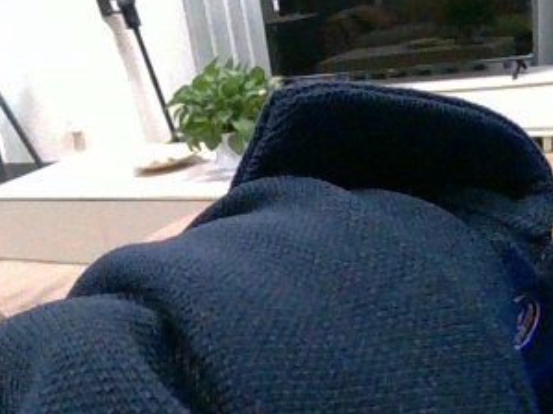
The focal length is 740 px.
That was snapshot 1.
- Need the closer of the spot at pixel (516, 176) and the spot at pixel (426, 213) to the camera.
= spot at pixel (426, 213)
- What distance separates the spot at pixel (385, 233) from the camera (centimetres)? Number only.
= 7.7
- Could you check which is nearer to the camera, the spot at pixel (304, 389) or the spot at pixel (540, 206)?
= spot at pixel (304, 389)
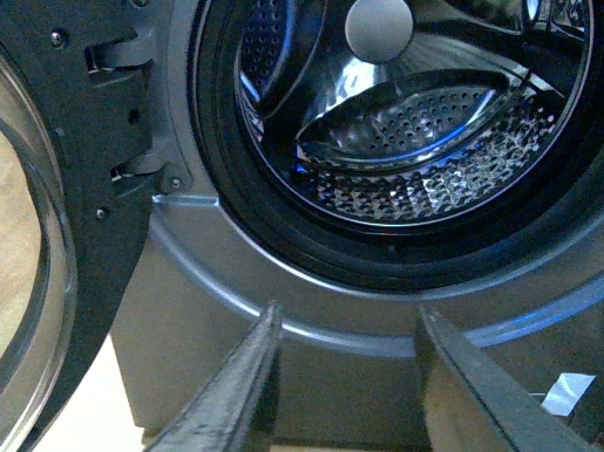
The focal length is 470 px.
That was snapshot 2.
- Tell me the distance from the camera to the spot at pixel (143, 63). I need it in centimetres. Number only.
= 35.1
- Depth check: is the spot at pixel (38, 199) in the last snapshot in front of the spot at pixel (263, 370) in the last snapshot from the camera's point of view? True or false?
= false
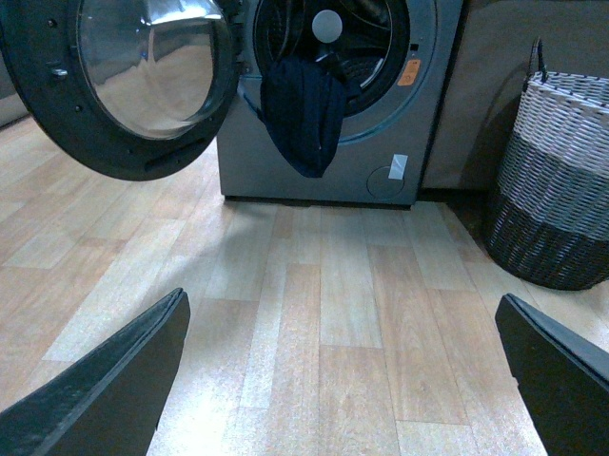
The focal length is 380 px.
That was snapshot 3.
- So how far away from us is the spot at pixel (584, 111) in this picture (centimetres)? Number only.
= 75.2
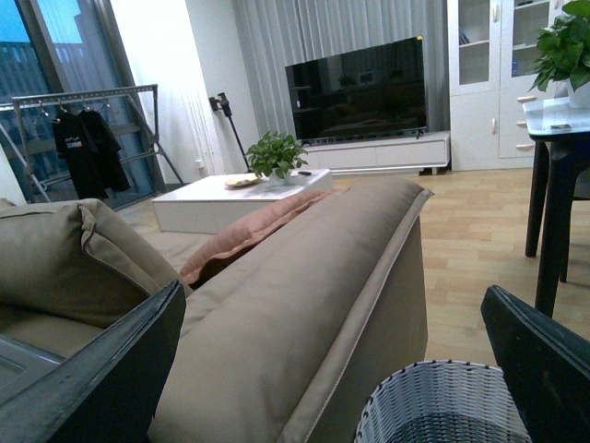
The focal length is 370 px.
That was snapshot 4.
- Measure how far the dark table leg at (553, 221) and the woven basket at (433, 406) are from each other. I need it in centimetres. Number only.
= 89.7
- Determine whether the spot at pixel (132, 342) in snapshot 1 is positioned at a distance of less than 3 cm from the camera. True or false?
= false
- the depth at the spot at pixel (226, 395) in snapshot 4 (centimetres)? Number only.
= 36.0
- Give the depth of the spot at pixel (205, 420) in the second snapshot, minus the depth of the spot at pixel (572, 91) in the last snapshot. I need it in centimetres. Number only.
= -135.1
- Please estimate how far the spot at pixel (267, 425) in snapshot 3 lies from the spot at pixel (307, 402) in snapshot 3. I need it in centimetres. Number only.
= 7.9
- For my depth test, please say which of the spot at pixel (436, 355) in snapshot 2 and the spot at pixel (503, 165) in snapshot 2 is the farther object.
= spot at pixel (503, 165) in snapshot 2
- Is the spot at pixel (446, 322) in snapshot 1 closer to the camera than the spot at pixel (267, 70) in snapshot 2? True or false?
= true
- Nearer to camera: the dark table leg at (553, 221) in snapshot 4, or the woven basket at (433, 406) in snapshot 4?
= woven basket
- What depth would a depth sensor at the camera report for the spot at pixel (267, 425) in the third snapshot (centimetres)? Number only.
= 61.0
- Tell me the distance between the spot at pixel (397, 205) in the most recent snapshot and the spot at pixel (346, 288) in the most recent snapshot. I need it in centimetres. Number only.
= 35.2
